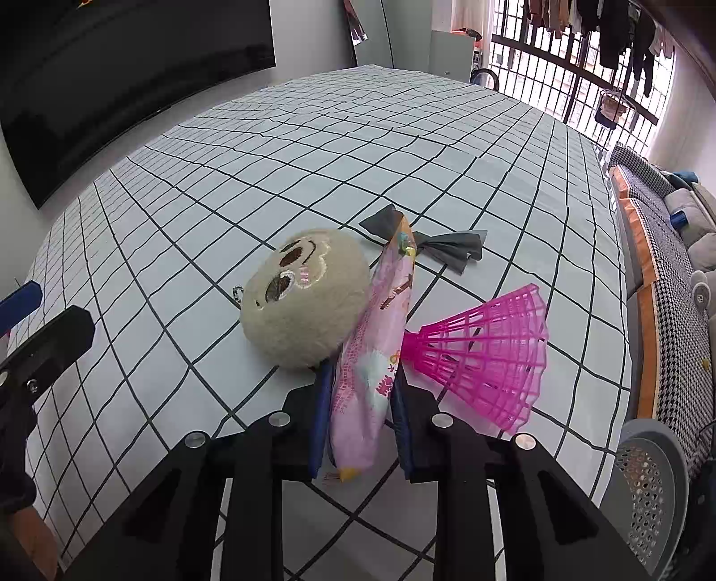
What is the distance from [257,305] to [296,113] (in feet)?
1.33

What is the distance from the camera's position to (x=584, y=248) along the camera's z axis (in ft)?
0.62

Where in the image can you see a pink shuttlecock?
(487,352)

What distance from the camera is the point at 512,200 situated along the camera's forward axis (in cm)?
22.2

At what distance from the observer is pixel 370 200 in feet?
0.71

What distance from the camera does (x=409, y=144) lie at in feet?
0.93

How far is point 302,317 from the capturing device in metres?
0.10

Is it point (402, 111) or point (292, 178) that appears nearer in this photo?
point (292, 178)

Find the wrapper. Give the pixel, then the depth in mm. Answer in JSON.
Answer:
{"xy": [381, 357], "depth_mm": 104}

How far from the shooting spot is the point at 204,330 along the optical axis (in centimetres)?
15.0

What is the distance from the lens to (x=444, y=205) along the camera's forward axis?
21.3 centimetres

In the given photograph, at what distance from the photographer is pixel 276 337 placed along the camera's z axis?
0.11 meters

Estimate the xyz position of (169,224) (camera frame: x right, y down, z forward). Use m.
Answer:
(-0.184, -0.079, 0.212)

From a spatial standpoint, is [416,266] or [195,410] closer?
[195,410]

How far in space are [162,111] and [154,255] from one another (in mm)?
1276

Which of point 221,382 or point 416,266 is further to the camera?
point 416,266

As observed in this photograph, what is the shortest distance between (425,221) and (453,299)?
72mm

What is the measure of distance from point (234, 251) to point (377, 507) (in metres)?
0.19

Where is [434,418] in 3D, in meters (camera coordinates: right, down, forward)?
(0.023, 0.035, 0.078)

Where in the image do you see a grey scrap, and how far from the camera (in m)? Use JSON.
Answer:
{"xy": [452, 250], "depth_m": 0.171}
